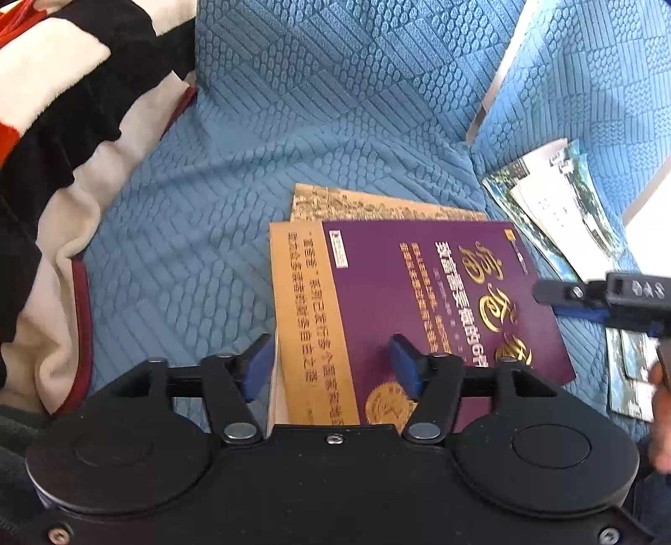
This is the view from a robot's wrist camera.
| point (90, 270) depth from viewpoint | 19.7 cm |
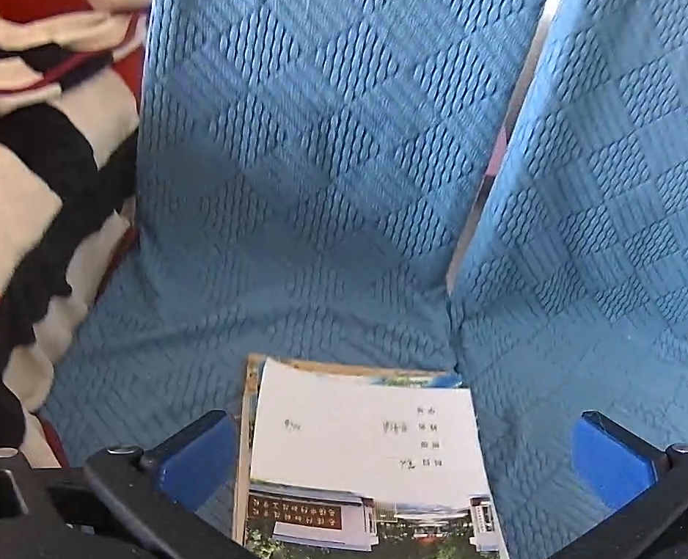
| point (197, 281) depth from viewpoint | 54.6 cm |
